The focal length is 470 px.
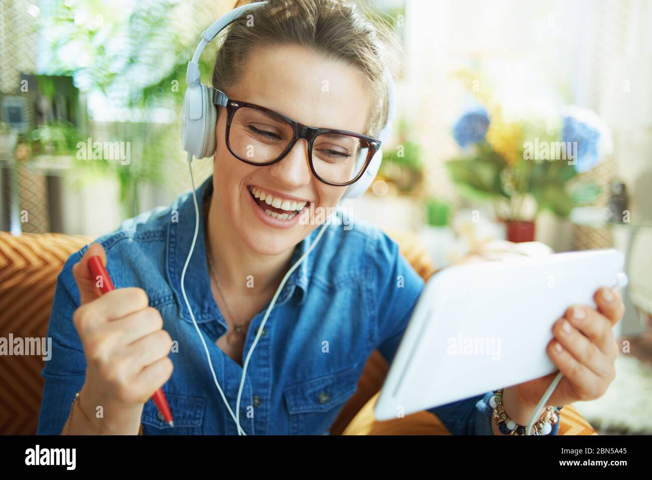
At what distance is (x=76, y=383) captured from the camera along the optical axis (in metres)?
0.60

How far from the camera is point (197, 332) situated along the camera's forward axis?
2.36 ft

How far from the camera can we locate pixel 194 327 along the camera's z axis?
0.72 meters

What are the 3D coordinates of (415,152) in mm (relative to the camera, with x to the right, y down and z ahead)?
(547, -533, 2850)

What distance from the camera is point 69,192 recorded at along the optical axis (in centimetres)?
201

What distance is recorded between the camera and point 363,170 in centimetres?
67

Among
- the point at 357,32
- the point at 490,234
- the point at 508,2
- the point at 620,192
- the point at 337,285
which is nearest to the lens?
the point at 357,32

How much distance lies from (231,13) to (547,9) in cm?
248

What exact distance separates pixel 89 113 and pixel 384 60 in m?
1.33

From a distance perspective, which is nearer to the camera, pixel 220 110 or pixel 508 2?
pixel 220 110

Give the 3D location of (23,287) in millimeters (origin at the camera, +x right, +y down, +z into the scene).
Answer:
(-497, 77, 766)

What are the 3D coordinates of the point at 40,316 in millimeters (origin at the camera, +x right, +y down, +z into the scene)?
(-465, 124, 760)

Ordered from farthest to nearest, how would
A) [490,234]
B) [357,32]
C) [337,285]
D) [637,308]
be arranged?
[490,234] → [637,308] → [337,285] → [357,32]

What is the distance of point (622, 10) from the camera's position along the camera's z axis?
2.16 m

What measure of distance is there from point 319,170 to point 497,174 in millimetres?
1193

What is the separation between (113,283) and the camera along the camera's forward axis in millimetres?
669

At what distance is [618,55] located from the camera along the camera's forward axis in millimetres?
2203

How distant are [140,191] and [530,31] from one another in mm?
2226

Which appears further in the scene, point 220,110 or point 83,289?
point 220,110

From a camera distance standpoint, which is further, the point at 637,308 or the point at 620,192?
the point at 620,192

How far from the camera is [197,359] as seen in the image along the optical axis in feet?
2.35

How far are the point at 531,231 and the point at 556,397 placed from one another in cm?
103
